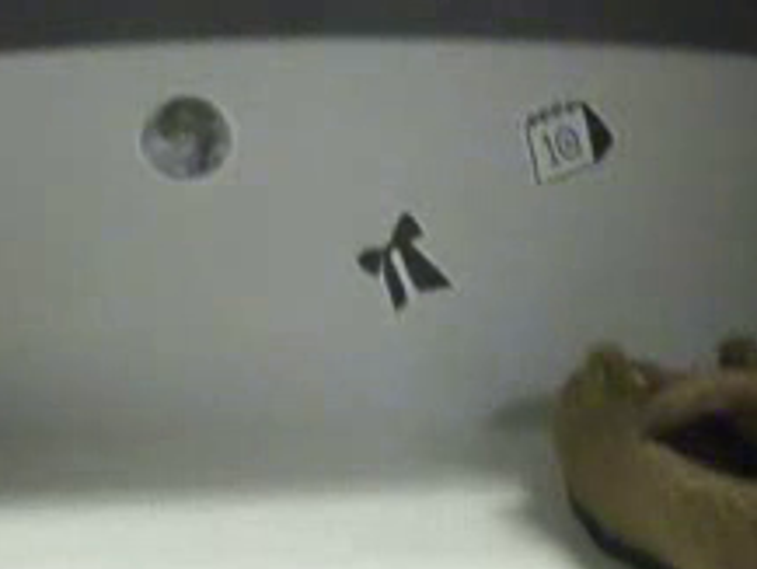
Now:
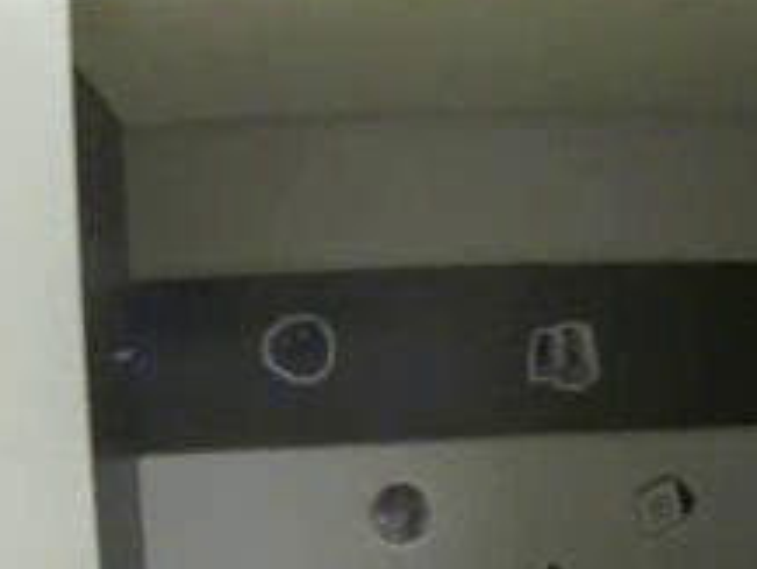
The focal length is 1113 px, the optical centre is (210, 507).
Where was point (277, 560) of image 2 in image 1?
[13, 200]
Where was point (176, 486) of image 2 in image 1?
out of view
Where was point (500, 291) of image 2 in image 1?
out of view
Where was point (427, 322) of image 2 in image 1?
out of view
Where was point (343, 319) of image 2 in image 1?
out of view
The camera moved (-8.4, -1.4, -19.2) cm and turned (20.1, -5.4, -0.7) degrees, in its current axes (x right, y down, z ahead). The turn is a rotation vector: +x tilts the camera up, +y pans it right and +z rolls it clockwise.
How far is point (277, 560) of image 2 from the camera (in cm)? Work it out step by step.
Same point in image 1: (13, 200)
Lens distortion: too large to triangulate
Estimated depth ≈ 70.2 cm
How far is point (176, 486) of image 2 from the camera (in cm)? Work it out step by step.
Same point in image 1: out of view, so can't triangulate
Estimated depth ≈ 70.0 cm
